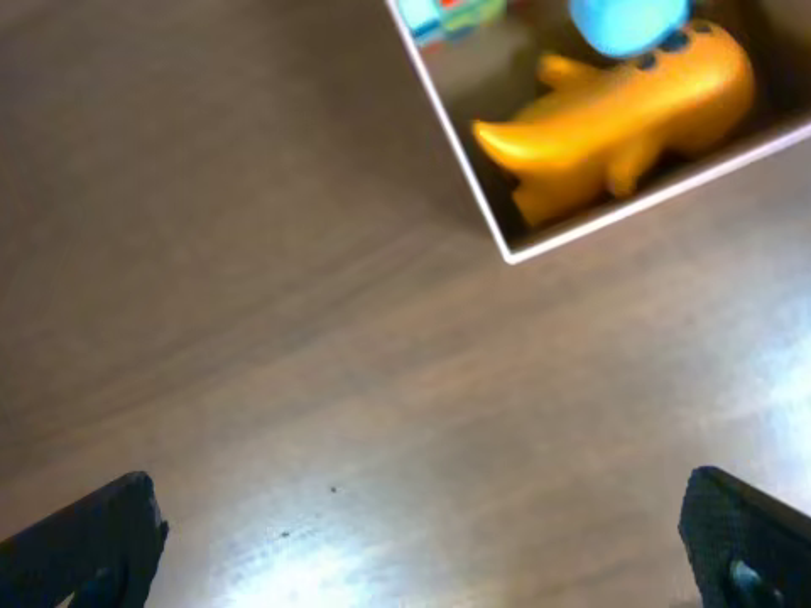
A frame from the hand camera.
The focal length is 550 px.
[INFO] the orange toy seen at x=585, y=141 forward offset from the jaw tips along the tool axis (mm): 219
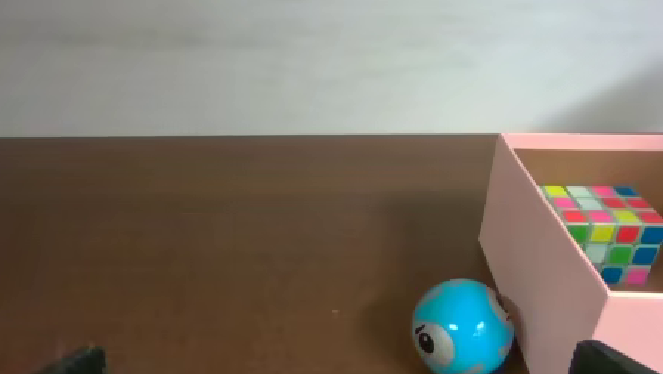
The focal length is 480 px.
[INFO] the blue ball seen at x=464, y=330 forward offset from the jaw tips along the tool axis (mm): 135
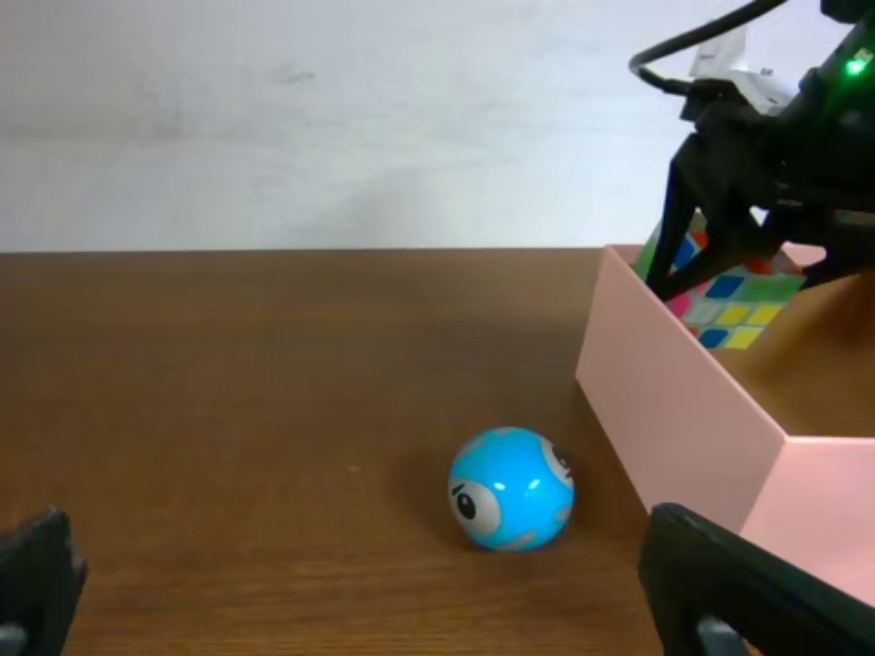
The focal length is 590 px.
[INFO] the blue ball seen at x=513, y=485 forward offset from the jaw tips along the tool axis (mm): 136
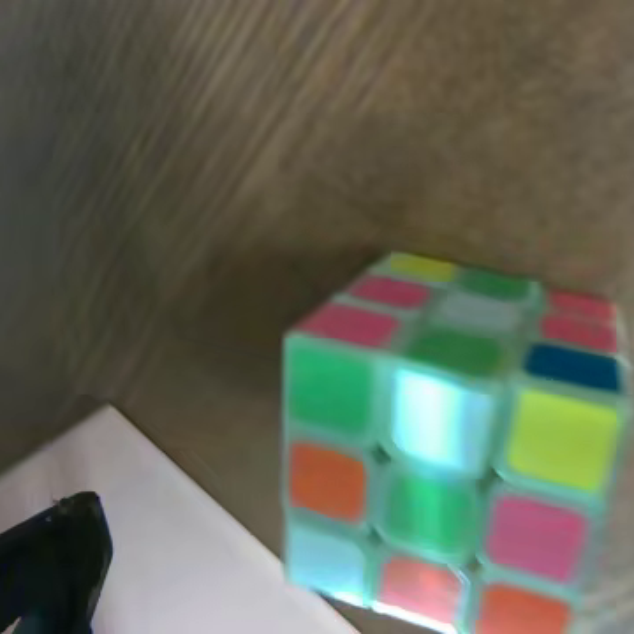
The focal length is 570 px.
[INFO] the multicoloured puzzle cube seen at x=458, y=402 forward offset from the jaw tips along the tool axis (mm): 5
